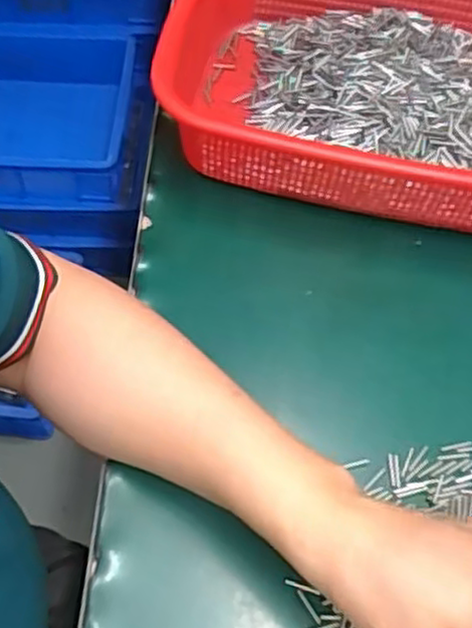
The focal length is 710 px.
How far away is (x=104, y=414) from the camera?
0.354 meters

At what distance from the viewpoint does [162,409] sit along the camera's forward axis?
1.110 feet

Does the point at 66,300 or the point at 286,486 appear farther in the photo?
the point at 66,300

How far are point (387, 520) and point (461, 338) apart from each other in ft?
0.563

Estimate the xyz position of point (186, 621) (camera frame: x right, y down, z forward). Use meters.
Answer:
(-0.025, 0.149, 0.355)

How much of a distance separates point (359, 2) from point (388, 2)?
21 millimetres

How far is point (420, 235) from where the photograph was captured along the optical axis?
18.59 inches

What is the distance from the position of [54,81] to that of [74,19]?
4.95 inches

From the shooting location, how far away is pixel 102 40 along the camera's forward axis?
1199 mm

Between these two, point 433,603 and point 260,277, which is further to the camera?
point 260,277

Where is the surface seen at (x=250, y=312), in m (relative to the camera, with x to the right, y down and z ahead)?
(0.008, -0.002, 0.443)

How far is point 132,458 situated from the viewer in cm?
36.0

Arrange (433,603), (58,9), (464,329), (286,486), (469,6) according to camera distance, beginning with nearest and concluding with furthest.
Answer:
(433,603)
(286,486)
(464,329)
(469,6)
(58,9)

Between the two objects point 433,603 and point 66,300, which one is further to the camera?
point 66,300

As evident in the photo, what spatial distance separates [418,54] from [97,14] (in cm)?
82.0

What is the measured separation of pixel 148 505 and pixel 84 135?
100.1 cm

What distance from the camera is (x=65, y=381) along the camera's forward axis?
360 mm

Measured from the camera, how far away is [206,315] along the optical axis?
17.35 inches

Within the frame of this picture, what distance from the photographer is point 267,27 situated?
0.553 meters

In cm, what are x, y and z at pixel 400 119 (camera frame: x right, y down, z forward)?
(10.8, -12.9, 47.6)

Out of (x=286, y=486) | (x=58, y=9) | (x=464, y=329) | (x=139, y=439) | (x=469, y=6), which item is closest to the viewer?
(x=286, y=486)

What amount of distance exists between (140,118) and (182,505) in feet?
3.211

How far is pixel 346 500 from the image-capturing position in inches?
12.20
